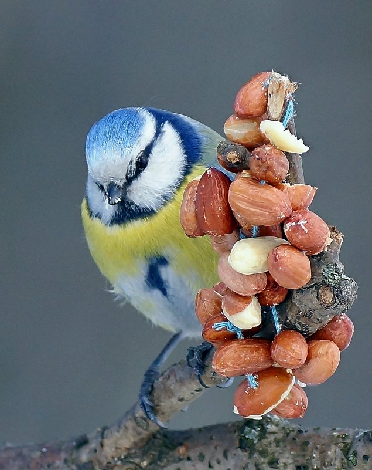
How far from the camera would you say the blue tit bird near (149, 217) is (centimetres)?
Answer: about 20.2 cm
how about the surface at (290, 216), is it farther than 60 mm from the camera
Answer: yes
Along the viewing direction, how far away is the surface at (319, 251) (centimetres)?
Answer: about 14.0 cm
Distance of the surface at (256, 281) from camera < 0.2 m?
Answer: yes
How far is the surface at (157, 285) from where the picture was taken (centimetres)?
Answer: about 21.0 cm
